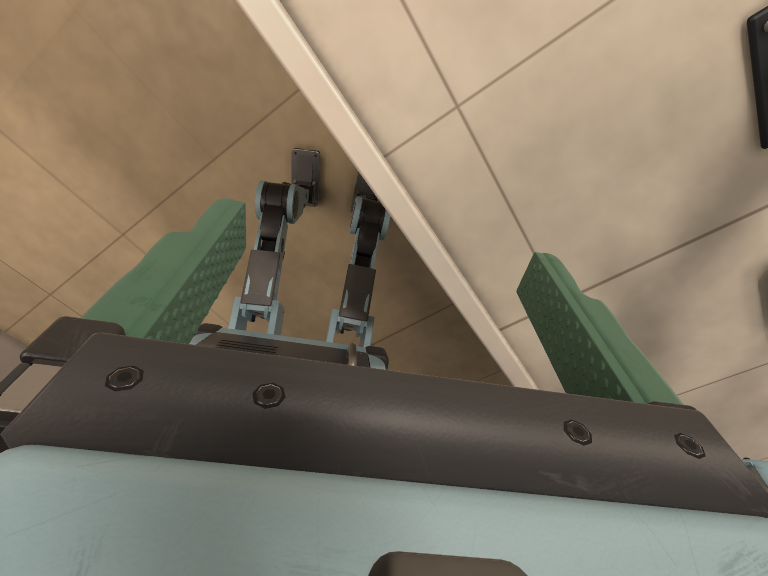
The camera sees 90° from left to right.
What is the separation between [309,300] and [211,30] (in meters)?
0.98

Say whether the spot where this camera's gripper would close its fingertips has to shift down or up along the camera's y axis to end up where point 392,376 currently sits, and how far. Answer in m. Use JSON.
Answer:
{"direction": "down", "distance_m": 0.030}

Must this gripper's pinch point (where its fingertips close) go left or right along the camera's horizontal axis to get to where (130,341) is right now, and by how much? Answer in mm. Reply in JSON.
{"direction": "left", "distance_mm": 43}

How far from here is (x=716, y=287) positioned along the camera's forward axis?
52.2cm

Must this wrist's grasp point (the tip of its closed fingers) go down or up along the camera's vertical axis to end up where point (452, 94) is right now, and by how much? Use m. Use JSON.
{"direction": "up", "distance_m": 0.178}

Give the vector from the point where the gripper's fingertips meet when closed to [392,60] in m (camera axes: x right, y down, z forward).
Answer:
(0.005, -0.202, 0.217)

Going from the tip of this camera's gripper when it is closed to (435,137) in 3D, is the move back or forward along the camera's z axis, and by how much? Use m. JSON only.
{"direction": "forward", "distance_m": 0.257}

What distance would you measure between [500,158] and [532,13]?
0.424 ft

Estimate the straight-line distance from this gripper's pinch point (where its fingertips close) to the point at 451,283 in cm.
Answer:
35.6

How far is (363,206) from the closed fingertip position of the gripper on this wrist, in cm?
78.5

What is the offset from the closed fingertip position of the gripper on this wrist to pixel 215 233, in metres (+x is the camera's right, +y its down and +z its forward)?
(-0.054, -0.002, -0.034)

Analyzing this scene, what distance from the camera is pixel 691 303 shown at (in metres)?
0.54

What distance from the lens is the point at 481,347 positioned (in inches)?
71.38

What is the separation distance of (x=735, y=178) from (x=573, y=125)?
8.14 inches

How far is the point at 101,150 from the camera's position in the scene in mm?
1293

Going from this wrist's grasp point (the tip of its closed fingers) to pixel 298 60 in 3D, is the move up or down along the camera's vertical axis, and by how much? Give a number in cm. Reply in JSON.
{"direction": "up", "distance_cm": 19.4}

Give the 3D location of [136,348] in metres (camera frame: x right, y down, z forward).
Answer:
(-0.039, 0.010, 0.061)

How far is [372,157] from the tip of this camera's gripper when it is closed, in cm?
28.3

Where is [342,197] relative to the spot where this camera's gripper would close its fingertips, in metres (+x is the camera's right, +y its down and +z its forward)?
(-0.152, -0.310, 1.238)

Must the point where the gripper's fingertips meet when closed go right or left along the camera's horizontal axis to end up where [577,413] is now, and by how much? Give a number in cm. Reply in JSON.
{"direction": "right", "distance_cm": 3.1}
